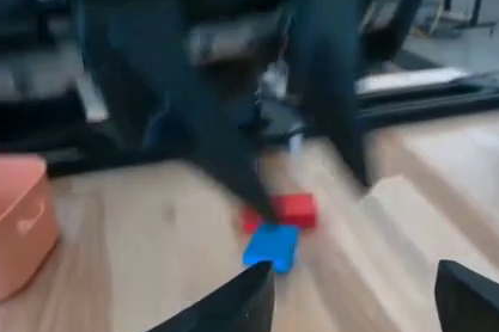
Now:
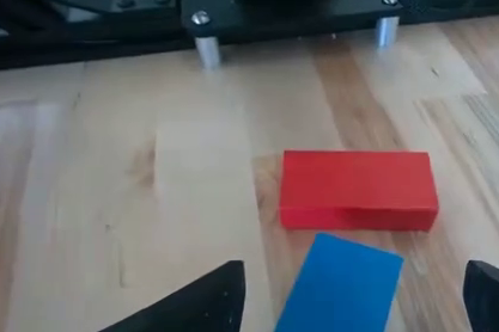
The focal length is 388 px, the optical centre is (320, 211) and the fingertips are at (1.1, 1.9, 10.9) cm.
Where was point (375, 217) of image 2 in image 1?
[287, 220]
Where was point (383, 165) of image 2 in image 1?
[292, 200]
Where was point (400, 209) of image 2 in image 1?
[299, 214]
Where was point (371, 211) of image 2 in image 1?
[286, 217]
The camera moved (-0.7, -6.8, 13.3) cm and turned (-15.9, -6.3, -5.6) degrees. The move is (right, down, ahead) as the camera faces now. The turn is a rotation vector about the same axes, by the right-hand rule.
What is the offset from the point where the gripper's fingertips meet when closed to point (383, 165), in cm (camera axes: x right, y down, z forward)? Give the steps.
In image 1: (292, 200)
Lens distortion: small
Corrected for the turn = (292, 200) rotated by (15.9, 6.3, 5.6) degrees = (341, 88)
Shift in y = 88 - 165 = -77 px
Pixels from centre = 88 - 211 = -123 px
Depth = (focal length * move down - pixels from centre * move ahead) / shift = (388 * (-6.8) - (-123) * 13.3) / (-77) = (-2638.4 - (-1635.9)) / (-77) = -1002.5 / (-77) = 13.0 cm
Right of the camera = (x - centre x) * depth / focal length = (383 - 320) * 13.0 / 388 = 2.1 cm
Down from the camera = (y - centre y) * depth / focal length = (165 - 211) * 13.0 / 388 = -1.5 cm
Offset = (right, down, depth) - fingertips = (2.1, -1.5, 13.0) - (1.1, 1.9, 10.9) = (1.0, -3.4, 2.1) cm
Between the fingers? no
